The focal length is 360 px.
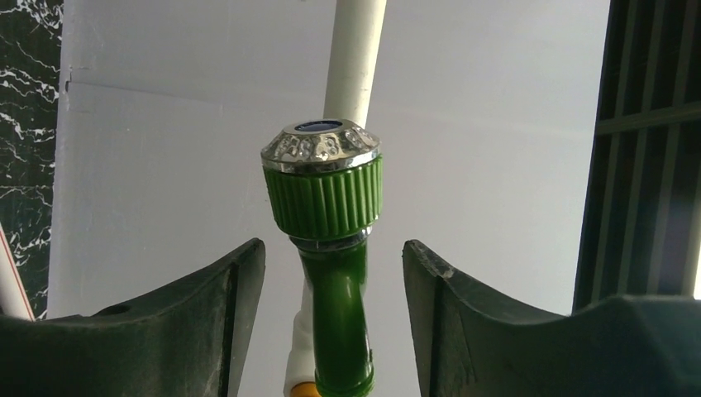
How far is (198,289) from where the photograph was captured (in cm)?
8.8

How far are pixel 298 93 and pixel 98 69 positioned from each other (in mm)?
313

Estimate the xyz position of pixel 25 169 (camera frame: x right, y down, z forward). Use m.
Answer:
(-0.441, -0.045, 0.479)

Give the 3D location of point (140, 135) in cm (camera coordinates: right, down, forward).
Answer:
(-34.0, -10.8, 57.5)

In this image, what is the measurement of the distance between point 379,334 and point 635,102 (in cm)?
185.9

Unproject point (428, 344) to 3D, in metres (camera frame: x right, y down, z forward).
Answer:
(0.023, 0.042, 0.105)

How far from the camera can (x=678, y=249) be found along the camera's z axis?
1.485 meters

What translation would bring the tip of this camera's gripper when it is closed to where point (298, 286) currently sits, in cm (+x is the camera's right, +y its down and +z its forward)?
(-8.8, 13.4, 49.6)

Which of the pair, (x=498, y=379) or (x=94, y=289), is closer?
(x=498, y=379)

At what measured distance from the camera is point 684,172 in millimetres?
1477

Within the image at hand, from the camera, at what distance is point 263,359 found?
2.114 feet

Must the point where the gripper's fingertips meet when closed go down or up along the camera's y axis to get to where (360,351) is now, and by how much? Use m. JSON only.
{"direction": "down", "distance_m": 0.031}

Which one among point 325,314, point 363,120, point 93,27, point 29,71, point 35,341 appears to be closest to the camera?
point 35,341

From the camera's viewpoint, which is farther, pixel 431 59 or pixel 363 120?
pixel 431 59

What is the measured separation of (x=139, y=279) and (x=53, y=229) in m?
0.145

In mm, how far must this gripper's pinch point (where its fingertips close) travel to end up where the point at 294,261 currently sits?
508

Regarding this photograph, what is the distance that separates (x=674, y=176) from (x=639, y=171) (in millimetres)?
136

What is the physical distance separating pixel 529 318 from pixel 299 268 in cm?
60.0

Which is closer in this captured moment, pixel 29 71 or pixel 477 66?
pixel 29 71

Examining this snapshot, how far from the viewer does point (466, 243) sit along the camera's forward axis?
2.286 ft

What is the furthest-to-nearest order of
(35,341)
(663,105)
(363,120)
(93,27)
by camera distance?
(663,105)
(93,27)
(363,120)
(35,341)

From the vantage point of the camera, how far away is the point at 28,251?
499mm

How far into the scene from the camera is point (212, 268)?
0.107 m

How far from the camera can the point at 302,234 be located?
0.357 feet

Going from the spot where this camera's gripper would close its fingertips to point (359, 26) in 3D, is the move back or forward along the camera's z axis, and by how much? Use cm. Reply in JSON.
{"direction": "forward", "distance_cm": 2.8}

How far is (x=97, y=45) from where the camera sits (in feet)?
1.818

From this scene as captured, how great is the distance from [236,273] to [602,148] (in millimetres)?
2243
